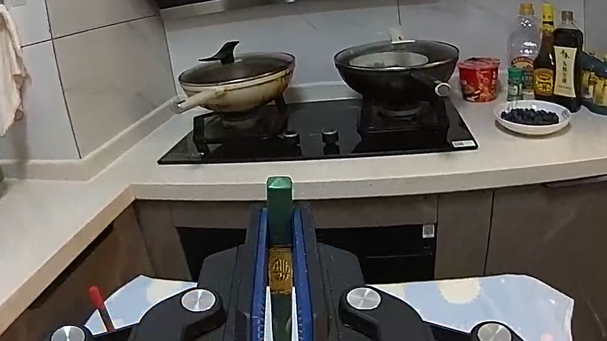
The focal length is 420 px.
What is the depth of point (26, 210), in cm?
82.6
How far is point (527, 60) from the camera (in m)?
1.09
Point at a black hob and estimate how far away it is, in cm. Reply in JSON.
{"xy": [364, 131], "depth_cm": 101.5}
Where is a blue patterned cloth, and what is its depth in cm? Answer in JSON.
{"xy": [538, 312], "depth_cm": 45.5}
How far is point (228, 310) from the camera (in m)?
0.08
